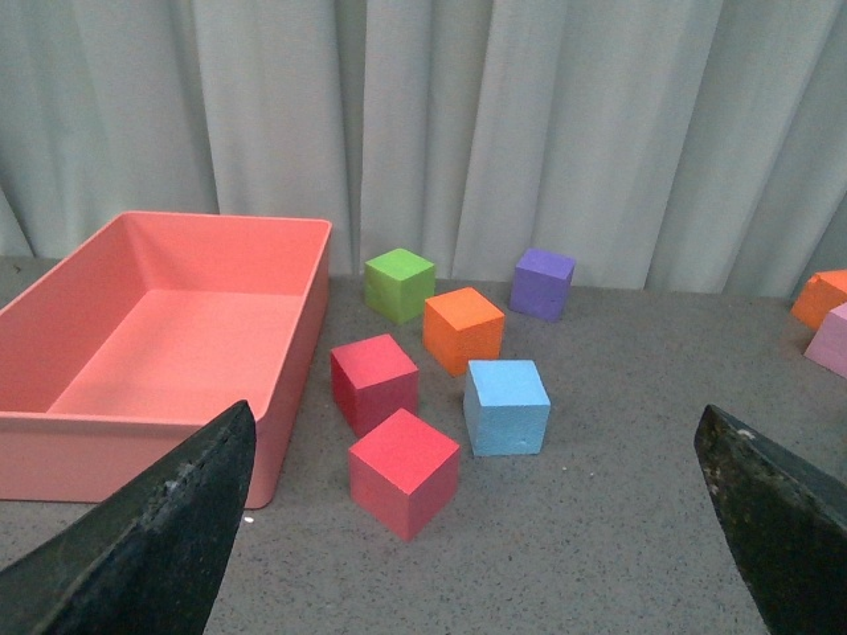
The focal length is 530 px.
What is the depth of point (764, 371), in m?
0.593
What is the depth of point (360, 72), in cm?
59.8
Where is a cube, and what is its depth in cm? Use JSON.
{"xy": [404, 466], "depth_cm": 37.4}
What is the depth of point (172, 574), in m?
0.072
